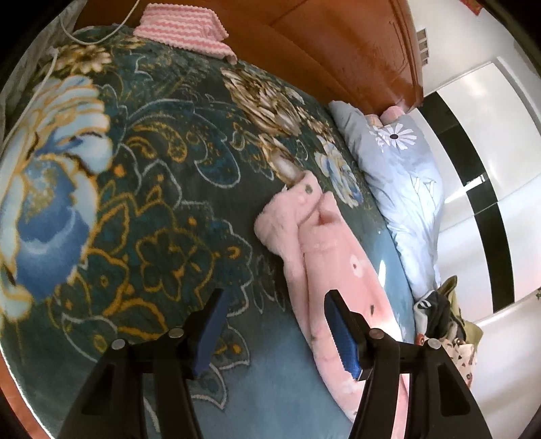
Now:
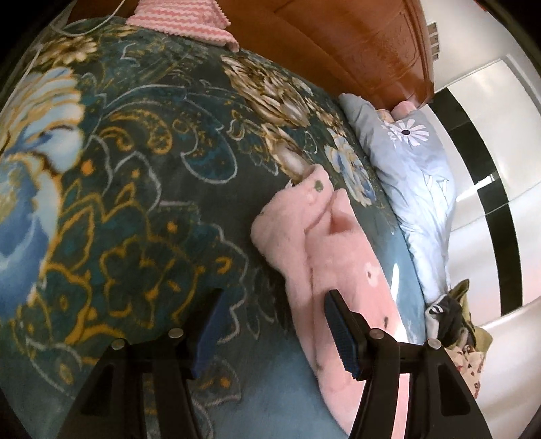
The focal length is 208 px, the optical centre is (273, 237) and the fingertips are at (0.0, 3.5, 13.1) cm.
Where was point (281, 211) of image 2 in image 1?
[278, 210]
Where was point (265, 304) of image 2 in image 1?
[267, 285]
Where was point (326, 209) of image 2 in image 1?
[315, 209]
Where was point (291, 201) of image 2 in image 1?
[286, 202]
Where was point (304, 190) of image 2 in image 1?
[296, 193]
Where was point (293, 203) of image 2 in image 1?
[287, 204]
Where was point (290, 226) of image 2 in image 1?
[285, 221]
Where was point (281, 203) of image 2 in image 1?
[278, 203]
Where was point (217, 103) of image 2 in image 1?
[221, 116]
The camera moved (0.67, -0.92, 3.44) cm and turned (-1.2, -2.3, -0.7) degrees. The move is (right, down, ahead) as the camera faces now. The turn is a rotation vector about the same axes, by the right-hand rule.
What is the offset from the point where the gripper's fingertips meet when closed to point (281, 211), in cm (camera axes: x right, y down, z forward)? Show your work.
Match in image 1: (278, 210)
Lens distortion: small
With the camera's turn undone = (278, 210) rotated by (1.2, 2.3, 0.7) degrees = (287, 206)
Disparity in x = 287 - 281 = 6 px, too small to triangulate
Depth ≈ 13.9 cm
Right of the camera = (x - centre x) · depth / focal length = (281 - 273) · 13.9 / 208 = 0.5 cm
Down from the camera = (y - centre y) · depth / focal length = (211 - 237) · 13.9 / 208 = -1.7 cm
Offset = (right, down, depth) - fingertips = (0.5, -1.7, 13.9) - (0.0, 3.5, 13.1) = (0.5, -5.2, 0.8) cm
Is that point where the fingertips would close? no
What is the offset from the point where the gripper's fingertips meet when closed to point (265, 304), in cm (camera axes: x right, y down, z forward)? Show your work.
Match in image 1: (267, 285)
Lens distortion: small
With the camera's turn undone = (267, 285) rotated by (1.2, 2.3, 0.7) degrees = (275, 280)
Disparity in y = 280 - 304 = -24 px
Pixels from centre = 280 - 237 = 43 px
Depth = (focal length · move down - pixels from centre · move ahead) / disparity = (208 · (-0.92) - 43 · 3.44) / (-24) = (-191.36 - 147.92) / (-24) = -339.28 / (-24) = 14.1 cm
Right of the camera ≈ -0.6 cm
Down from the camera ≈ 4.7 cm
Offset = (right, down, depth) - fingertips = (-0.6, 4.7, 14.1) - (0.0, 3.5, 13.1) = (-0.6, 1.2, 1.0) cm
Is that point where the fingertips would close? maybe
